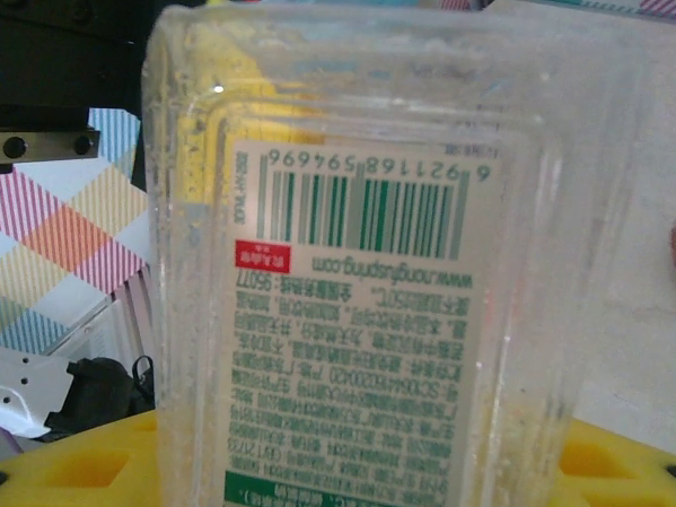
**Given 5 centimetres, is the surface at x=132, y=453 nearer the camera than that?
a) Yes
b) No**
b) No

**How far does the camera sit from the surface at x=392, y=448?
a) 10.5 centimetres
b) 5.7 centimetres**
b) 5.7 centimetres

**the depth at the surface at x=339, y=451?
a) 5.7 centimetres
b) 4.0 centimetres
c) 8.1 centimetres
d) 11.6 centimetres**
a) 5.7 centimetres

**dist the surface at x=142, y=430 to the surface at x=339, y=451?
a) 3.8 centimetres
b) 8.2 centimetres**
a) 3.8 centimetres

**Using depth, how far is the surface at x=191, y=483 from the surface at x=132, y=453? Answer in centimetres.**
1.4 centimetres

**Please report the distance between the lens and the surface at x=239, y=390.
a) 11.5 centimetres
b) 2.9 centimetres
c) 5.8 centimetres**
c) 5.8 centimetres

